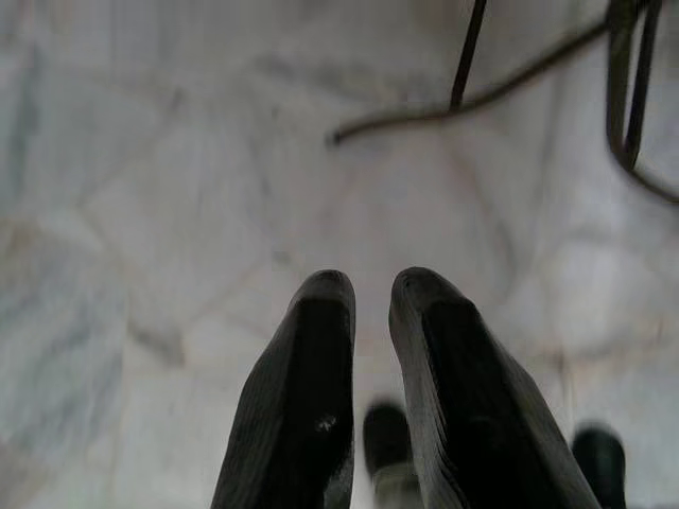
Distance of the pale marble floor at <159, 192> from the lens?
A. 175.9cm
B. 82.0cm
B. 82.0cm
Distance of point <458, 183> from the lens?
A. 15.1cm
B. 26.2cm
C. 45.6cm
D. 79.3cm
D. 79.3cm
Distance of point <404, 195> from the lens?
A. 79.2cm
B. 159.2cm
A. 79.2cm
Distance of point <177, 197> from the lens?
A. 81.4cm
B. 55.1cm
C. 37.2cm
A. 81.4cm
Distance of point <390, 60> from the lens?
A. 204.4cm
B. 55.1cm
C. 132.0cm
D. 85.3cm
D. 85.3cm
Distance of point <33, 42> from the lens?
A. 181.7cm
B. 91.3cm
B. 91.3cm
